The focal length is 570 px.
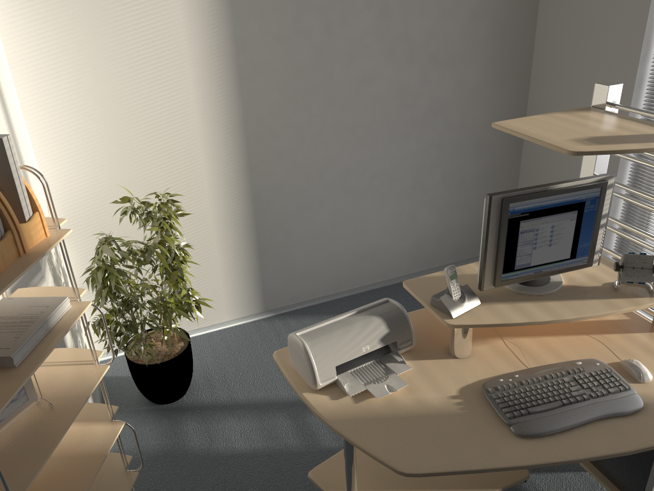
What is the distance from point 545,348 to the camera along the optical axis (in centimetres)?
208

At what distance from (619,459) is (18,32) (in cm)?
310

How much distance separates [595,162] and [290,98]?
163 centimetres

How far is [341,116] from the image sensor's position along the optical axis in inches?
130

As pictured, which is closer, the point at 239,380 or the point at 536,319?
the point at 536,319

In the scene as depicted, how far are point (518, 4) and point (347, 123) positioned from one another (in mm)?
1297

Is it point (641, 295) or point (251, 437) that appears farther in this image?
point (251, 437)

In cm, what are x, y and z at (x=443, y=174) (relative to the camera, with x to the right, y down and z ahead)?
(77, -47, 377)

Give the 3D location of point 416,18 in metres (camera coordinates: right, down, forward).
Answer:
(0.51, -1.30, 3.25)

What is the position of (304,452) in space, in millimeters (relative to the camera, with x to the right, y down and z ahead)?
(-106, 963, 2639)

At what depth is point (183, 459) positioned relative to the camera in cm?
263

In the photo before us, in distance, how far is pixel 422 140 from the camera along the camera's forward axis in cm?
359

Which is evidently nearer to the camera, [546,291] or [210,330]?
[546,291]

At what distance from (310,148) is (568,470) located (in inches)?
83.0

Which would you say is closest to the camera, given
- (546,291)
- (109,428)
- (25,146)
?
(109,428)

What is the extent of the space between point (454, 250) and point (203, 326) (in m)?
1.83

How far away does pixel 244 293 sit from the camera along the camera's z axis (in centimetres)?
355

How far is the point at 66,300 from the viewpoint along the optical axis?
1712 mm

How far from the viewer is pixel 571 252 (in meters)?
2.11

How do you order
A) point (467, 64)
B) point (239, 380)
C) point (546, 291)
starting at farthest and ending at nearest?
1. point (467, 64)
2. point (239, 380)
3. point (546, 291)

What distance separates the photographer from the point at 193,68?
2891 mm

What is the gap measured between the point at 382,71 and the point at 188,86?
1.12 m

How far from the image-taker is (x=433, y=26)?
3.31 metres
